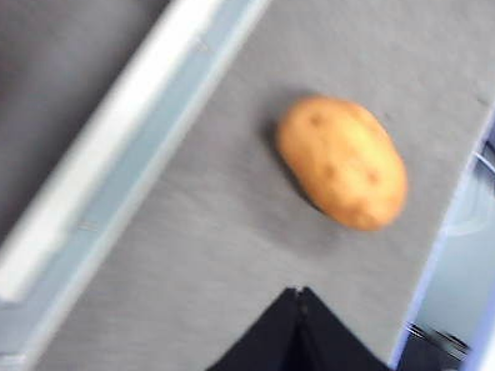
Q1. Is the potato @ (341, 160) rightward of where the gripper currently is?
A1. Yes.

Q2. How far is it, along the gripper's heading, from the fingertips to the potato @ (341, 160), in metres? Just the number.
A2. 0.223

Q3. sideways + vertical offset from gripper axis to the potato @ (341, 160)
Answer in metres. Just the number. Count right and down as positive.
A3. [0.026, 0.031]

